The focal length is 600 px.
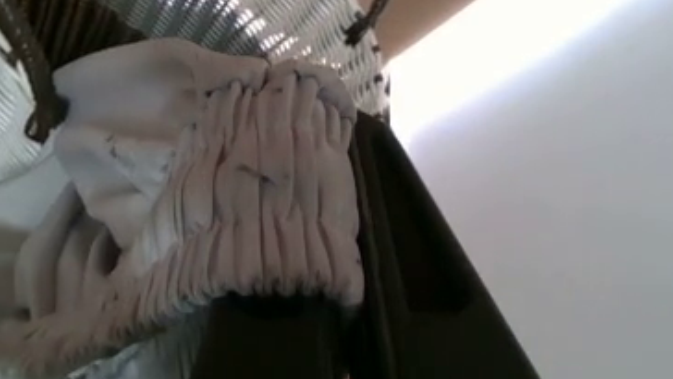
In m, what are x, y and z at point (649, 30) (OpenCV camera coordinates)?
(0.369, -0.188, 0.724)

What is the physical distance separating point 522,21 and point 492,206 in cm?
28.3

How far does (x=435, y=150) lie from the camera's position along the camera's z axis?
37.85 inches

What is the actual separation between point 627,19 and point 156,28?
22.83 inches

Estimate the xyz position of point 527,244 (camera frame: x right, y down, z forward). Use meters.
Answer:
(0.239, 0.069, 0.779)

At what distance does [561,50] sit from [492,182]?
19.8cm

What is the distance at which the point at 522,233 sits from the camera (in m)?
0.79

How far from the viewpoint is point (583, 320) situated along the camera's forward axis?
2.307ft

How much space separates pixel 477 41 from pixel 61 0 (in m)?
0.62

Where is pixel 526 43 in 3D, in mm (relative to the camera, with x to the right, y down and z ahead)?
(272, -211, 874)

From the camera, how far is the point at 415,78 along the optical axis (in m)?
1.05

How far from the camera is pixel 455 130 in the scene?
936 mm

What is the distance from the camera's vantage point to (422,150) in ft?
3.23

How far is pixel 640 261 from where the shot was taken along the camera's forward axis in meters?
0.67

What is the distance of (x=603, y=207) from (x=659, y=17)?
23.5cm

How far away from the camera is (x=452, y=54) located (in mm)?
998

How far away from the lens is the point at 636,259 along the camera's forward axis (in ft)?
2.19
